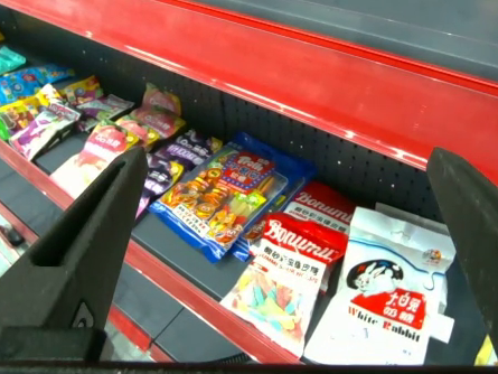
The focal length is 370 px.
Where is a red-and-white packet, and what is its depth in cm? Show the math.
Pixel: (272, 296)
Edge pixels: (261, 330), (305, 222)
Apparent size = sqrt((305 - 261)**2 + (330 - 222)**2) = 117 px
True size ~ 16.3 cm
Depth = focal length * true size / apparent size = 370 * 16.3 / 117 = 51.5 cm
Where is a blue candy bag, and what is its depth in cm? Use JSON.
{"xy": [212, 205], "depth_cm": 60.3}
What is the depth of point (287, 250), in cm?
52.5
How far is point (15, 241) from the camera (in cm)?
103.6
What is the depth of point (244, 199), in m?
0.61
